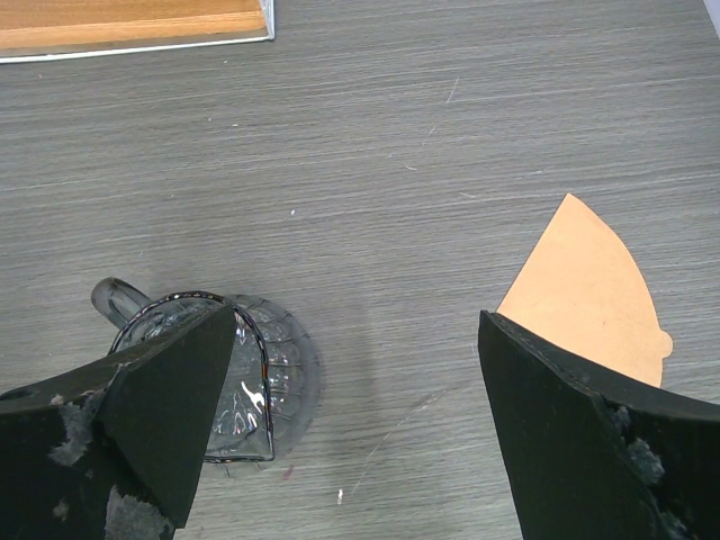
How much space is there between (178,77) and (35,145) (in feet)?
0.405

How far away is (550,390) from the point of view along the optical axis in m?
0.094

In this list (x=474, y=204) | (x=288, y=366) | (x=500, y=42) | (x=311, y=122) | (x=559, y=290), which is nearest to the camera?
(x=288, y=366)

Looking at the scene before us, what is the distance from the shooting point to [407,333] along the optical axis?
29.8 centimetres

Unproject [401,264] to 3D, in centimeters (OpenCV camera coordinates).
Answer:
(2.8, -0.3, 31.3)

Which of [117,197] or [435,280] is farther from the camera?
[117,197]

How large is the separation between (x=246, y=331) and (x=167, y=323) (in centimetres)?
4.2

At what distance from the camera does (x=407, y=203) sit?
32.8cm

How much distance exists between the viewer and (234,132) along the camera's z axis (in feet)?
1.136

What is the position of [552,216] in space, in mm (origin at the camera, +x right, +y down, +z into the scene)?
(141, -39, 324)

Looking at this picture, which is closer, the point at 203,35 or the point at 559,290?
the point at 559,290

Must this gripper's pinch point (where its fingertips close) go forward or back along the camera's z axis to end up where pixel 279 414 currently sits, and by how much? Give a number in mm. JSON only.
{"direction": "forward", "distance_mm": 79}

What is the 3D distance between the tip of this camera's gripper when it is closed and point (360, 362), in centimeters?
14.9

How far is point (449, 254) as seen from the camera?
12.41 inches

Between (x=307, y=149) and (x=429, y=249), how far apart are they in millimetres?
123

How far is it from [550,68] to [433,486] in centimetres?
33.7

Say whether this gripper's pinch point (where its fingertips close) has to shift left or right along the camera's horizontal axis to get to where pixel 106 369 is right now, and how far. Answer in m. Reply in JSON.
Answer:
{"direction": "left", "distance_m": 0.050}

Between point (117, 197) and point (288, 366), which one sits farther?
point (117, 197)

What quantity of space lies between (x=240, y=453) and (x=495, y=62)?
35.1 centimetres

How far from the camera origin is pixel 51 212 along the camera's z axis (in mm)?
326

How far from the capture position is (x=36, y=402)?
2.70 inches

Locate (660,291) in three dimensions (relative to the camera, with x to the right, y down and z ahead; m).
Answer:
(0.210, 0.016, 0.306)

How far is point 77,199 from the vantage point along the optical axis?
329 millimetres

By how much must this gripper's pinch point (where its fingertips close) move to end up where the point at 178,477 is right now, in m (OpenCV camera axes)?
(-0.043, 0.033, -0.041)

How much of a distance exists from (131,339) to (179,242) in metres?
0.123

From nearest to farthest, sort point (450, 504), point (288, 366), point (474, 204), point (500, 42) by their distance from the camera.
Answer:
point (288, 366), point (450, 504), point (474, 204), point (500, 42)

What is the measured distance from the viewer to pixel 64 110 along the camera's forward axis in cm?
35.3
